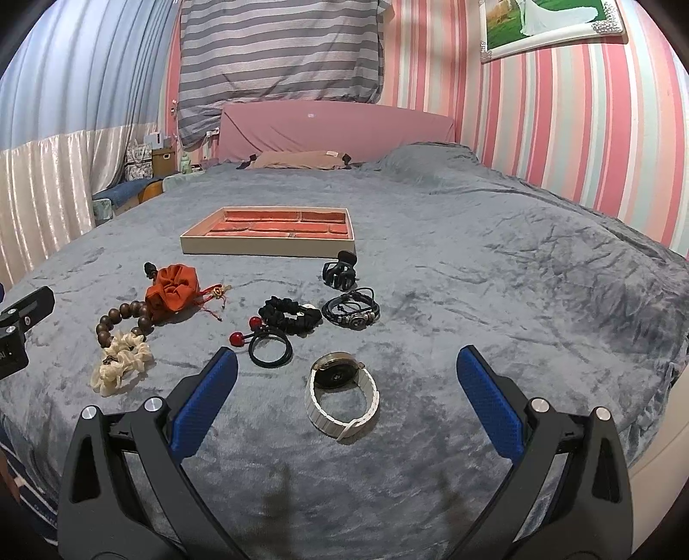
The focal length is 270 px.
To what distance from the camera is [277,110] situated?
1819 mm

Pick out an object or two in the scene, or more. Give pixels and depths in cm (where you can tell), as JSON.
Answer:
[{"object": "black scrunchie", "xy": [291, 317]}, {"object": "dark cord bracelet", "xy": [353, 312]}, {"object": "white-strapped watch", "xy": [342, 394], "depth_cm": 22.4}]

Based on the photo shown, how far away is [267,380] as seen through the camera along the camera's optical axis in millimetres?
221

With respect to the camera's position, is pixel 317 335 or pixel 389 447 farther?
pixel 317 335

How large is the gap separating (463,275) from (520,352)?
0.197m

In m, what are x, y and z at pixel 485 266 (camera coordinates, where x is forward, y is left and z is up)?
(0.465, -0.273, 0.016)

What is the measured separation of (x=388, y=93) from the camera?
1880mm

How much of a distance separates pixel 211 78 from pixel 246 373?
243.4cm

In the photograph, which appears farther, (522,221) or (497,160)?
(497,160)

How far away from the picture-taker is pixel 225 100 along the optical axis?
1744 millimetres

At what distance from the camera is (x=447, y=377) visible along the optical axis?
9.56 inches

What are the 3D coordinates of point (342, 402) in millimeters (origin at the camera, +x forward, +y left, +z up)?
(216, 2, -113)

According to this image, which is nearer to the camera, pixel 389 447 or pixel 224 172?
pixel 389 447

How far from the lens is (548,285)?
387 millimetres

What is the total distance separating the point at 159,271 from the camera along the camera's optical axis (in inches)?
12.17

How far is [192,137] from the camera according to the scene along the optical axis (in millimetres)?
1857

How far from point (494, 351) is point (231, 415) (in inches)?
11.22

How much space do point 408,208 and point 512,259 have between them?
0.448 metres
